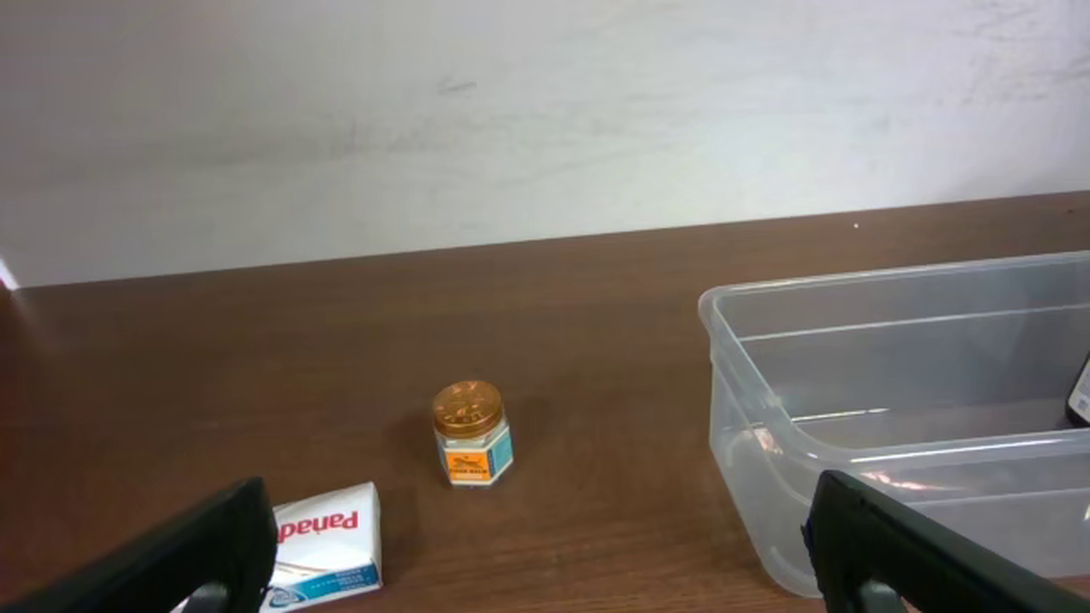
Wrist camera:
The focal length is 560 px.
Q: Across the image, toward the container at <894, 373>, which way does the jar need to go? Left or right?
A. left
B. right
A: B. right
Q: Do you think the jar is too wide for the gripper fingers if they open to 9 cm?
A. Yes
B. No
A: B. No
